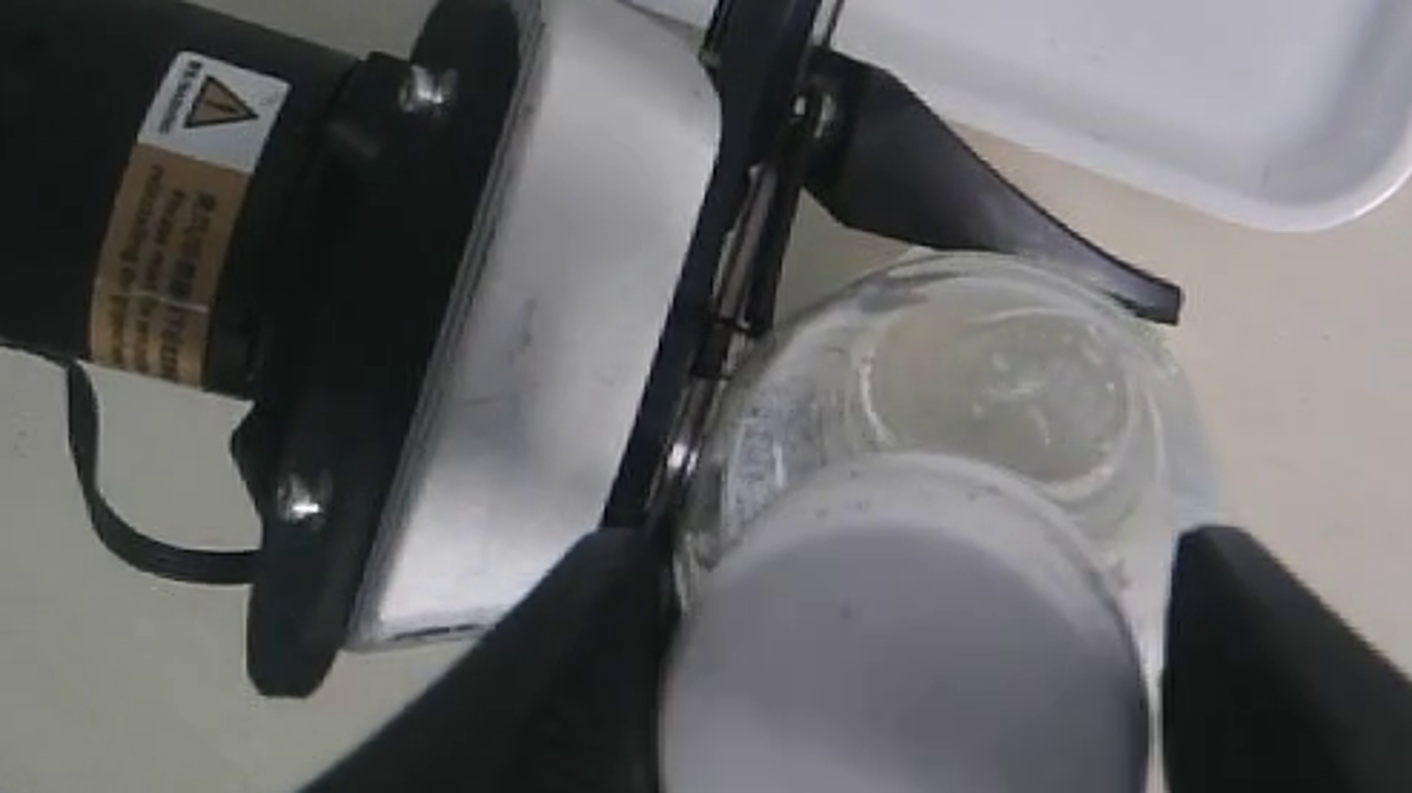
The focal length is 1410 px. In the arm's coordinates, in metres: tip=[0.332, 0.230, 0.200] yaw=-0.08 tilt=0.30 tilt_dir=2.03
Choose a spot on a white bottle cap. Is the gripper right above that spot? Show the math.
White bottle cap: at (903, 725)
Spot straight below the gripper: (921, 642)
Offset right in the image ≈ 0.000 m
Offset up in the image ≈ -0.003 m
Image right, in the arm's axes = (cos(yaw), sin(yaw)) = (cos(-0.08), sin(-0.08)) = (0.997, -0.080)
Image up, in the arm's axes = (-sin(yaw), cos(yaw)) = (0.080, 0.997)
Move = offset right * image right + offset up * image up = 0.000 * (0.997, -0.080) + (-0.003) * (0.080, 0.997) = (0.000, -0.003) m
Goal = tip + move = (0.332, 0.230) + (0.000, -0.003) = (0.332, 0.227) m
Distance to move = sqrt(0.000^2 + (-0.003)^2) = 0.003 m
Lined up (within 0.02 m)? 0.003 < 0.02, so yes
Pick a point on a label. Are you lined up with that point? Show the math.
Label: at (204, 133)
Spot straight below the gripper: (921, 642)
Offset right in the image ≈ -0.108 m
Offset up in the image ≈ 0.040 m
Image right, in the arm's axes = (cos(yaw), sin(yaw)) = (cos(-0.08), sin(-0.08)) = (0.997, -0.080)
Image up, in the arm's axes = (-sin(yaw), cos(yaw)) = (0.080, 0.997)
Move = offset right * image right + offset up * image up = -0.108 * (0.997, -0.080) + 0.040 * (0.080, 0.997) = (-0.104, 0.049) m
Goal = tip + move = (0.332, 0.230) + (-0.104, 0.049) = (0.228, 0.279) m
Distance to move = sqrt((-0.104)^2 + 0.049^2) = 0.115 m
Lined up (within 0.02 m)? 0.115 >= 0.02, so no
